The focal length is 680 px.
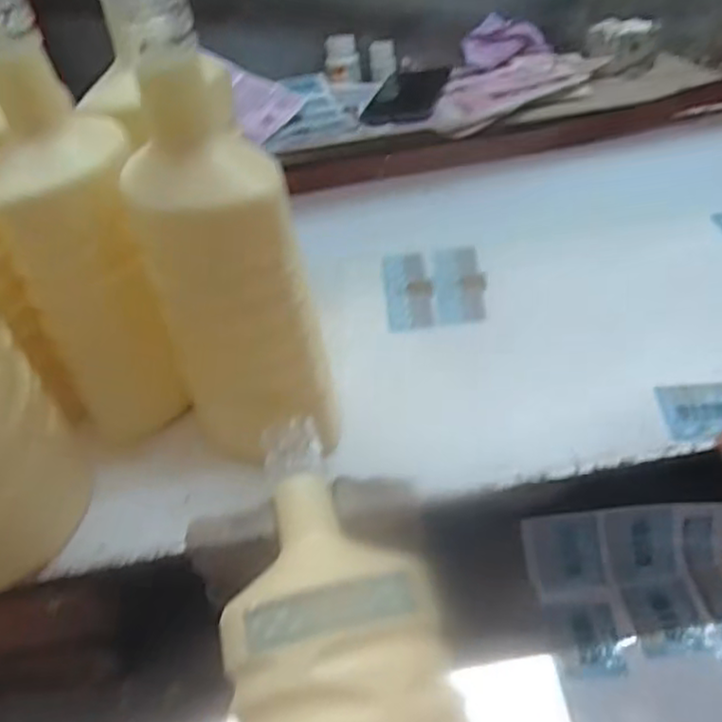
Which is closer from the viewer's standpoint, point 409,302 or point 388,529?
point 388,529

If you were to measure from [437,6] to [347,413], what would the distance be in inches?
23.43

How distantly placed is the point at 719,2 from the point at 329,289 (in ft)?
2.303

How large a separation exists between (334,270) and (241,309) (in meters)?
0.201

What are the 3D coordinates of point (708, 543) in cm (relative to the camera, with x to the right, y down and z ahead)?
(23.4, 12.3, 45.8)

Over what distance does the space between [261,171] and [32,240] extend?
14.3cm

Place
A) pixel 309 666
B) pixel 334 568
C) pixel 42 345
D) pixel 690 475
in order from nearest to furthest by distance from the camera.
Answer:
1. pixel 309 666
2. pixel 334 568
3. pixel 42 345
4. pixel 690 475

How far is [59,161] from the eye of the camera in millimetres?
346

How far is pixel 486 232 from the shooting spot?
0.562 meters

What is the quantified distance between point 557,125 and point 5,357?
1.819 ft

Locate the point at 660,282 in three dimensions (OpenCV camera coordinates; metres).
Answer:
(0.217, -0.057, 0.492)

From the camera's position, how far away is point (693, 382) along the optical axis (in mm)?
413

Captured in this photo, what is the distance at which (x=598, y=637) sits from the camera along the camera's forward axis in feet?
1.423

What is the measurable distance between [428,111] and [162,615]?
0.534 m

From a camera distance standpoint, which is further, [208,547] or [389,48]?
[389,48]

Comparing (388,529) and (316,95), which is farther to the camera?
(316,95)

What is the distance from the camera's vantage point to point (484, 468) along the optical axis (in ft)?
1.264

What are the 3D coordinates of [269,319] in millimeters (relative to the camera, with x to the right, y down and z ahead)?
(-47, -21, 351)

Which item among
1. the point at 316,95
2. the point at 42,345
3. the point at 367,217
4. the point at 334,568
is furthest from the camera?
the point at 316,95

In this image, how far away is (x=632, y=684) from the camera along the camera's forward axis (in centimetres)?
41.5

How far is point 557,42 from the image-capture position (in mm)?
857

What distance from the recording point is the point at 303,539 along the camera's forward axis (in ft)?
1.109

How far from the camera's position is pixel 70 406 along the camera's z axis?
42.0 cm
